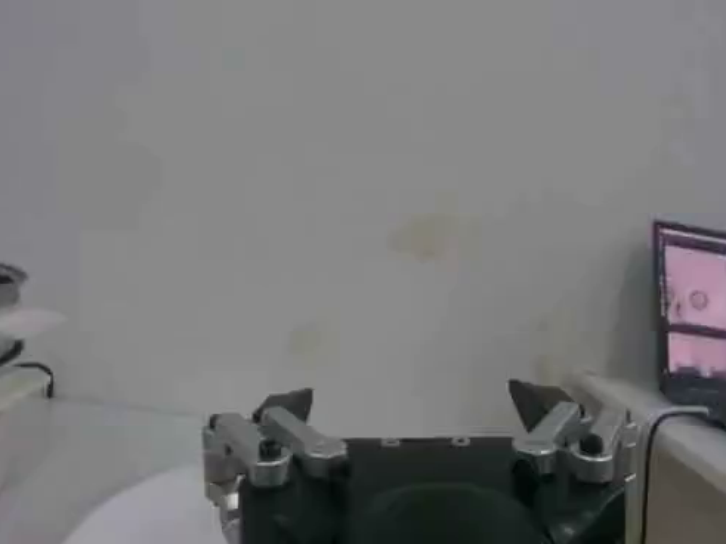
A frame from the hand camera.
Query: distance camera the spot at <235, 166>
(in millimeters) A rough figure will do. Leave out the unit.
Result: 705
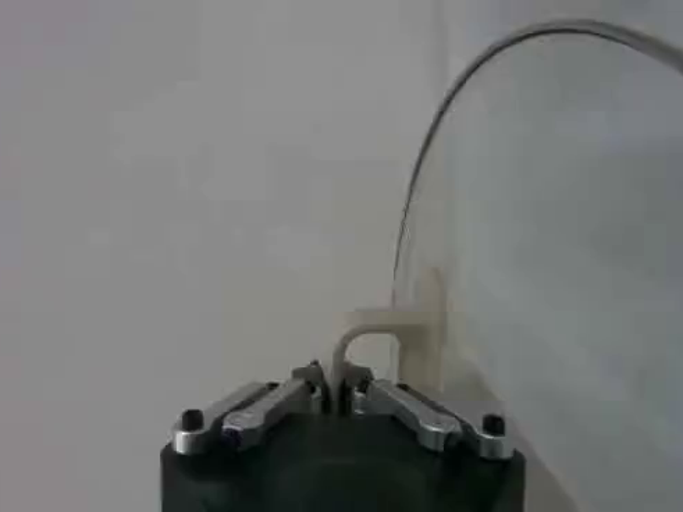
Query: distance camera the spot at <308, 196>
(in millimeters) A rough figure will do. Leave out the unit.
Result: 502
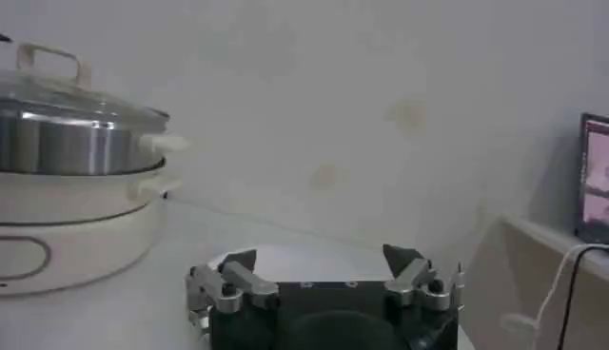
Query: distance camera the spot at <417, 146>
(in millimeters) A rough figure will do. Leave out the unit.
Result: 679
